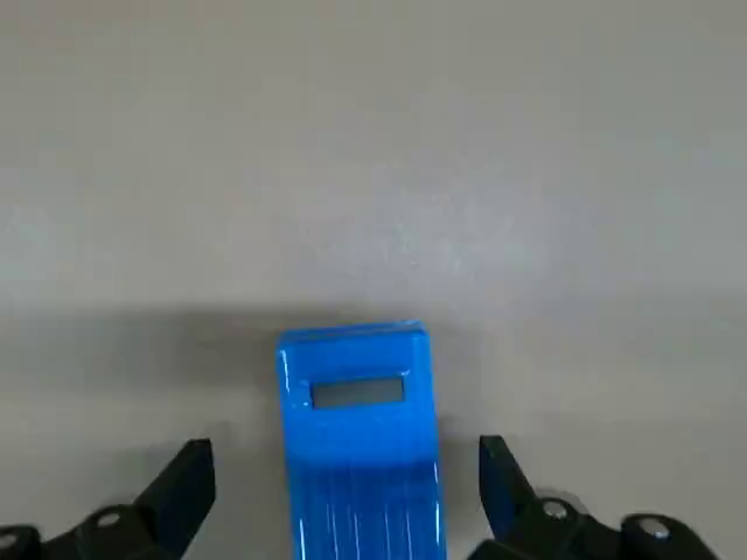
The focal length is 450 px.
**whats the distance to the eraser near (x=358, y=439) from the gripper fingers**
0.4 in

